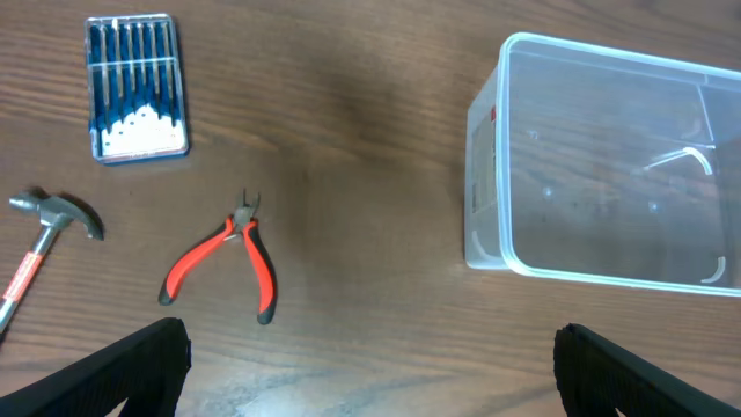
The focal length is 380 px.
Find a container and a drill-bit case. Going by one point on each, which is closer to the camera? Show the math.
Container: at (603, 140), depth ≈ 38.8 cm
Drill-bit case: at (134, 81), depth ≈ 32.2 cm
Depths: 32.2 < 38.8
Closer: drill-bit case
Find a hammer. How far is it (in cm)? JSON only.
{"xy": [58, 210], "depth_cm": 28.6}
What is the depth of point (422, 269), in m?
0.33
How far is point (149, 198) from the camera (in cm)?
30.9
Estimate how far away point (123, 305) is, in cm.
28.8
